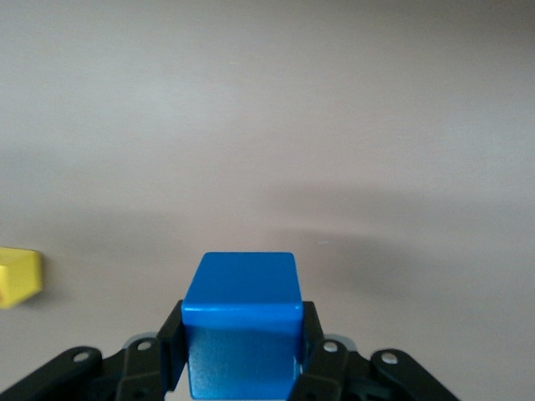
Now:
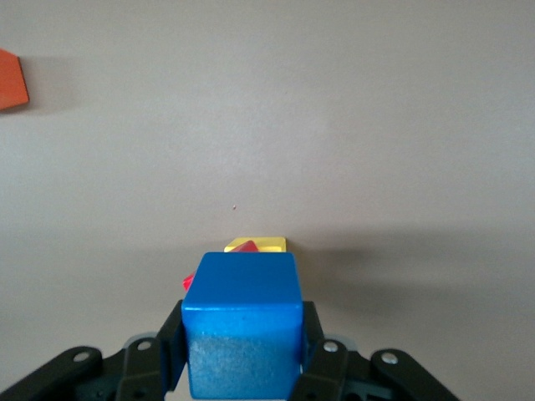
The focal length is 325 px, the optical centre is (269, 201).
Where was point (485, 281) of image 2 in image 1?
hidden
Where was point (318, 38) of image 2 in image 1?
[66, 93]
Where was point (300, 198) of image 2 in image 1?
[50, 224]
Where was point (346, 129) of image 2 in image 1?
[87, 173]
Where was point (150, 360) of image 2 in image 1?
on the gripper
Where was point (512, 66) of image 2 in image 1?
[218, 141]
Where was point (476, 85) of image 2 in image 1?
[191, 152]
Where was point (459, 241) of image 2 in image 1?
[172, 274]
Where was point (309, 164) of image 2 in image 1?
[57, 197]
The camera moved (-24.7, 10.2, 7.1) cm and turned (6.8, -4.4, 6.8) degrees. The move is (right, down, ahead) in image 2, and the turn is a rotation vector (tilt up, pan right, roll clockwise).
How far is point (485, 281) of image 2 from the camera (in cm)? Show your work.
Same point in image 1: hidden, so can't triangulate
Depth by eye ≈ 29.8 cm
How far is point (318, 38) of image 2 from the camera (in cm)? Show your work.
Same point in image 1: (66, 93)
Lens distortion: small
Without the rotation = (66, 93) rotated by (-6.8, 4.4, -6.8) degrees = (96, 159)
Disparity in x = 96 − 318 = -222 px
Pixels from centre = 96 − 269 = -173 px
Depth = (focal length × move right − pixels from centre × move ahead) ÷ disparity = (325 × (-24.7) − (-173) × 7.1) ÷ (-222) = (-8027.5 − (-1228.3)) ÷ (-222) = -6799.2 ÷ (-222) = 30.6 cm
